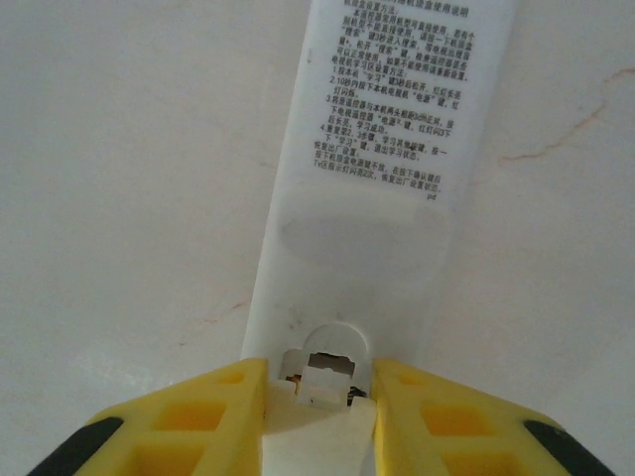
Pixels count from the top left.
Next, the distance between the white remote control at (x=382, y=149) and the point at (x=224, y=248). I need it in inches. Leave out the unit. 2.2
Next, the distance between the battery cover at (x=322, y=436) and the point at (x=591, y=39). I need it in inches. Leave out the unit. 5.0
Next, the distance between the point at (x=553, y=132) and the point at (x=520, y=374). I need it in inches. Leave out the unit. 2.9
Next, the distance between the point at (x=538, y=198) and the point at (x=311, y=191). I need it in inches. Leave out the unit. 2.7
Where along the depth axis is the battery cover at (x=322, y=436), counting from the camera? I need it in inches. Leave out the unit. 3.7
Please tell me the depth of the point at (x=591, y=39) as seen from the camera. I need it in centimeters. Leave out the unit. 10.7
